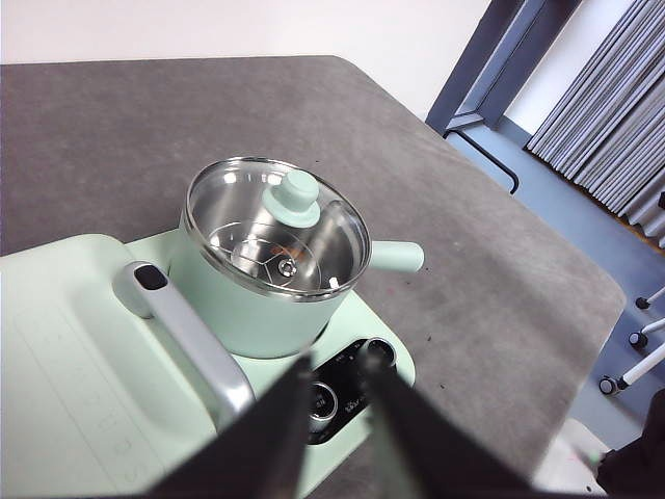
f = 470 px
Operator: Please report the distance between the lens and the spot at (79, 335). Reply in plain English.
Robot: Looks like 0.312 metres.
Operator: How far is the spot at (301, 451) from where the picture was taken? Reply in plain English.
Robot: Roughly 0.105 metres.
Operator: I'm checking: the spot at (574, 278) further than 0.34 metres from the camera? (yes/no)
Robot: yes
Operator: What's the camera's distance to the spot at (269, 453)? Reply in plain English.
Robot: 0.076 metres, roughly.
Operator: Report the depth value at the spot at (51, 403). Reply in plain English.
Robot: Maybe 0.279 metres.
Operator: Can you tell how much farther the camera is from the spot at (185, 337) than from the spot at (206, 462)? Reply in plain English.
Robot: Estimated 0.228 metres.
